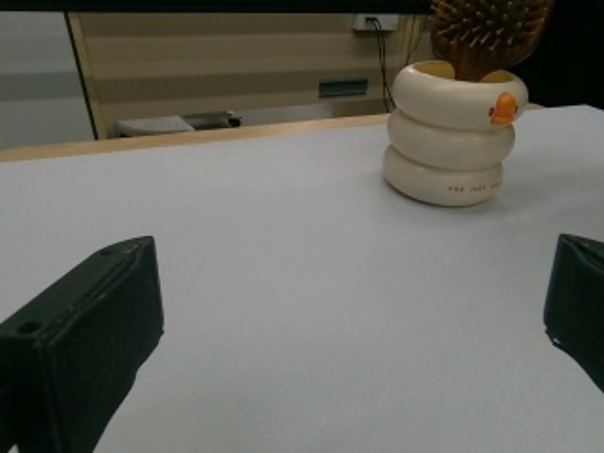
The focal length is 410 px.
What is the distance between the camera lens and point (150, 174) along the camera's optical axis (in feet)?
1.187

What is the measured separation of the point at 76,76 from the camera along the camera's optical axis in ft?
3.982

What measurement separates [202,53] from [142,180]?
3.760 feet

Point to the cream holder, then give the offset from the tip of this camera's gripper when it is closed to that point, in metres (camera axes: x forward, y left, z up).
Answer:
[455,133], offset (0.186, -0.101, 0.075)

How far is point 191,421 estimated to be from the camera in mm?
169

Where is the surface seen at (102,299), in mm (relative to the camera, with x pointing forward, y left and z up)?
(68, 33, -12)

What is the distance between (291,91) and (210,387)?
1.479 m

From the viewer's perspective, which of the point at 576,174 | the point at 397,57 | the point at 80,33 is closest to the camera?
the point at 576,174

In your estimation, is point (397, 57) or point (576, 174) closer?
point (576, 174)

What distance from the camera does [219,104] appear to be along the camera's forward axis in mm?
1465

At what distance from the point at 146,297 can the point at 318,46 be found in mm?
1557

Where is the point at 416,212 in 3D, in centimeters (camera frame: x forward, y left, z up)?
(32.4, -9.1, 1.1)

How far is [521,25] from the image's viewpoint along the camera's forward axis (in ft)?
0.947

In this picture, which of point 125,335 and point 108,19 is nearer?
point 125,335

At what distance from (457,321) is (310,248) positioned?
0.103 meters

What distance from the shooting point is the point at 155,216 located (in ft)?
0.995

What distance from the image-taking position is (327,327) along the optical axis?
216 millimetres

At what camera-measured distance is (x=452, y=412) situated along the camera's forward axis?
0.176 m
